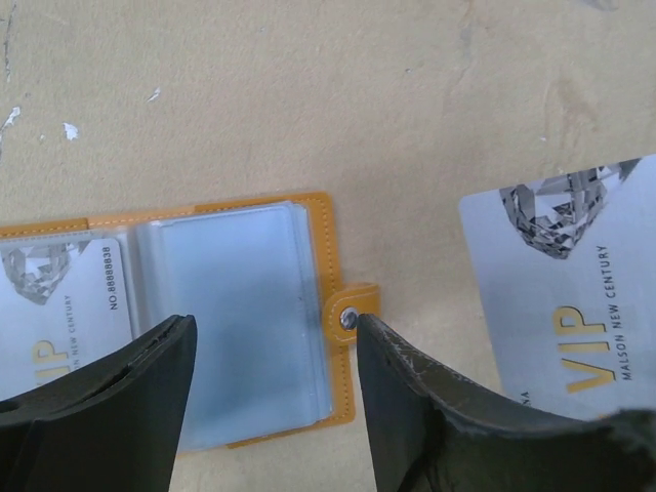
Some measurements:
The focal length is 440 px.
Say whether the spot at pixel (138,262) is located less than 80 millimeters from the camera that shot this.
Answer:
no
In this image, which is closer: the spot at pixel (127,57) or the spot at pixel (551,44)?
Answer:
the spot at pixel (127,57)
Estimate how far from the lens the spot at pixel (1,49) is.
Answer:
163 millimeters
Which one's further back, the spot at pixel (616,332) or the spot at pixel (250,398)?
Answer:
the spot at pixel (250,398)
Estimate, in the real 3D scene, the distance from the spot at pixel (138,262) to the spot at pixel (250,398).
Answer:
72 millimeters
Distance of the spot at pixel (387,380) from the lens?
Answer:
102 millimeters
